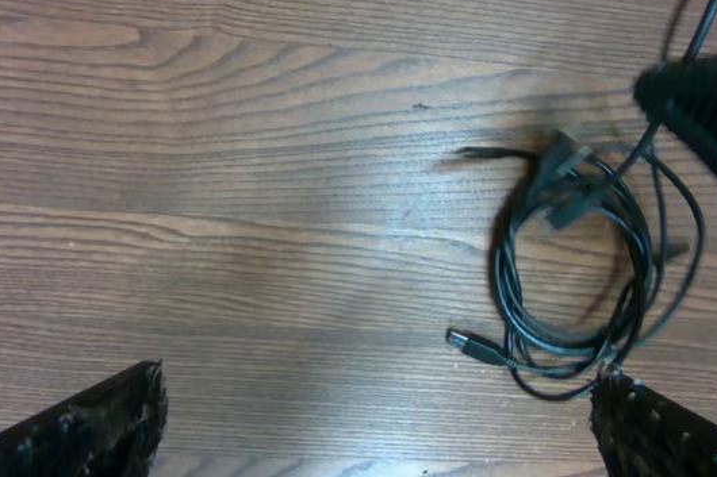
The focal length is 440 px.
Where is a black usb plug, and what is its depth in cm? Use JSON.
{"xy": [474, 346], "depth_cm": 30.7}
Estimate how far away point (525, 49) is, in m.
0.311
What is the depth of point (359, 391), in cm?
30.5
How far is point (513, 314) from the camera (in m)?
0.309
